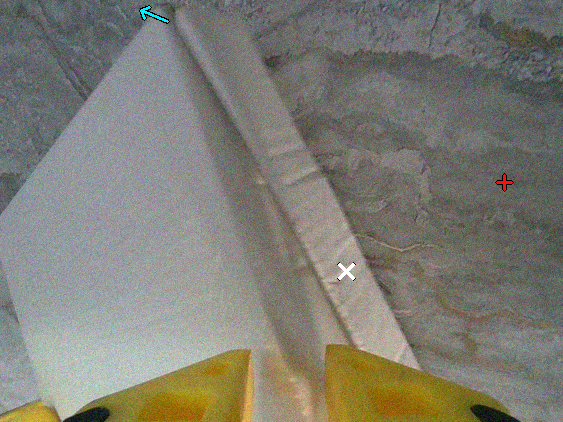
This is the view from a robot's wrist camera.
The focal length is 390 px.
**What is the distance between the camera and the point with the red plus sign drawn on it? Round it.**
around 0.10m

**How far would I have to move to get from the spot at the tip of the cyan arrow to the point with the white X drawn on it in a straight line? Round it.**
around 0.13m

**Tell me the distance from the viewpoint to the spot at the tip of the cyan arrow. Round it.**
around 0.16m

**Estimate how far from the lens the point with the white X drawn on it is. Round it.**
around 0.13m

